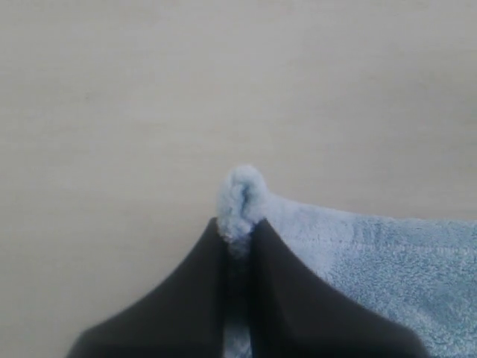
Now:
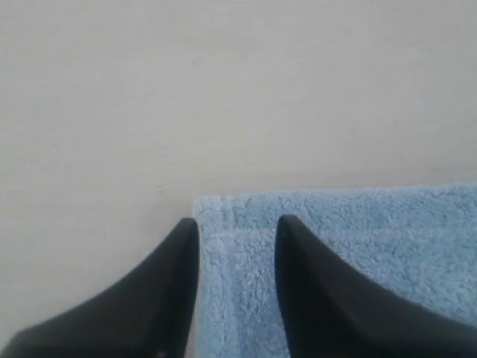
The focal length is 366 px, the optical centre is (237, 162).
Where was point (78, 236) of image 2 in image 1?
[34, 119]
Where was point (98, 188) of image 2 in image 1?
[50, 94]
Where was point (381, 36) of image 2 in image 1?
[242, 16]
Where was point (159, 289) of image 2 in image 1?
on the gripper
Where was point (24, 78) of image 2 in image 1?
[13, 33]
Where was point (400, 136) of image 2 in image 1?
[238, 72]
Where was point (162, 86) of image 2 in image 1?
[99, 39]
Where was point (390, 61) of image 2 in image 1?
[243, 31]
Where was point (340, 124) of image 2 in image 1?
[204, 64]
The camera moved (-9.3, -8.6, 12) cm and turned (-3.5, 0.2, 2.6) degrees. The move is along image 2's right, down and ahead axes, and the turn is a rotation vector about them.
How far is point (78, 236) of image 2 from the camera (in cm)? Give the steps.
Match in image 1: (34, 119)
Lens distortion: small
Corrected for the turn = (34, 119) rotated by (3.5, -0.2, -2.6) degrees = (28, 105)
Parallax in y = 105 - 236 = -131 px
Pixels from centre = 105 - 162 = -57 px
Depth = (focal length * move down - pixels from centre * move ahead) / parallax = (366 * (-8.6) - (-57) * 12) / (-131) = (-3147.6 - (-684)) / (-131) = -2463.6 / (-131) = 18.8 cm
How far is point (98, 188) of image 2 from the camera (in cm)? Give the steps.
Match in image 1: (50, 94)
Lens distortion: small
Corrected for the turn = (50, 94) rotated by (3.5, -0.2, -2.6) degrees = (43, 79)
Parallax in y = 79 - 188 = -109 px
Pixels from centre = 79 - 162 = -83 px
Depth = (focal length * move down - pixels from centre * move ahead) / parallax = (366 * (-8.6) - (-83) * 12) / (-109) = (-3147.6 - (-996)) / (-109) = -2151.6 / (-109) = 19.7 cm
